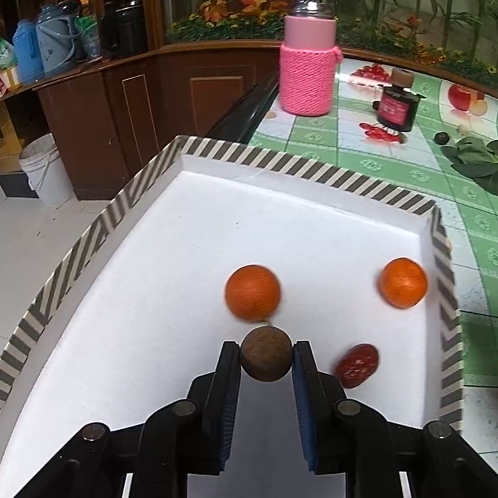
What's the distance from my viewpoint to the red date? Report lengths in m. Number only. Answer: 0.146
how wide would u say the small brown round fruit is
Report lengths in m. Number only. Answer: 0.020
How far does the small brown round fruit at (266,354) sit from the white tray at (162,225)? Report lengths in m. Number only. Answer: 0.144
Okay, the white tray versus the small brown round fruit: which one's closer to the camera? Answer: small brown round fruit
